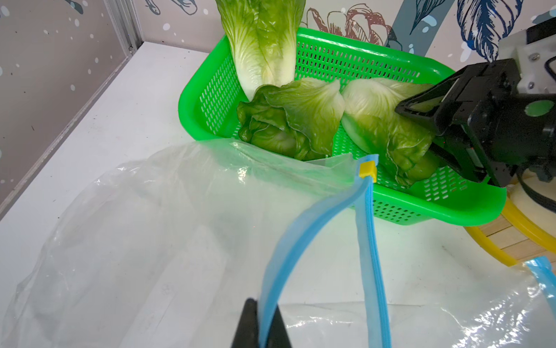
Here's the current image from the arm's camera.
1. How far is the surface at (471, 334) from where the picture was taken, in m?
Its depth is about 0.288 m.
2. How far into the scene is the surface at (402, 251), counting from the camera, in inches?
Estimated at 12.9 in.
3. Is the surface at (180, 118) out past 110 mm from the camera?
Yes
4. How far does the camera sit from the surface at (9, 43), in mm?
The surface at (9, 43) sits about 295 mm away.
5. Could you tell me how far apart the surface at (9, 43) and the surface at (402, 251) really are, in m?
Roughly 0.597 m.
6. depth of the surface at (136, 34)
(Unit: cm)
Roughly 51.4 cm.
